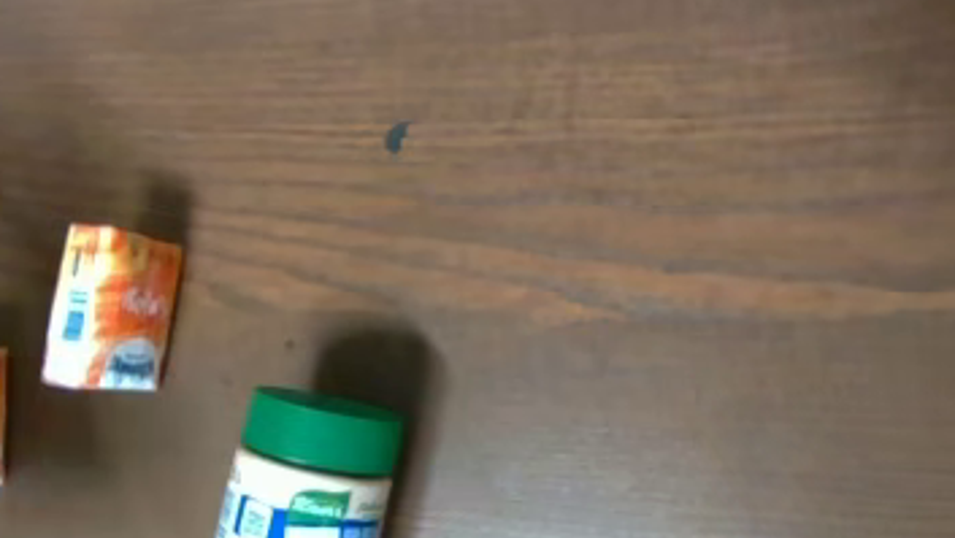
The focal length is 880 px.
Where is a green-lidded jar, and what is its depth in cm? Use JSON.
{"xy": [320, 442], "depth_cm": 34.9}
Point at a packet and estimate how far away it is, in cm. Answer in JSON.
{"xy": [117, 290], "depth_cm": 40.4}
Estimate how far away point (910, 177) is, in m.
0.353
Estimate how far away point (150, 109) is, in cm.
45.9
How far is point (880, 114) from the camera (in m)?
0.357
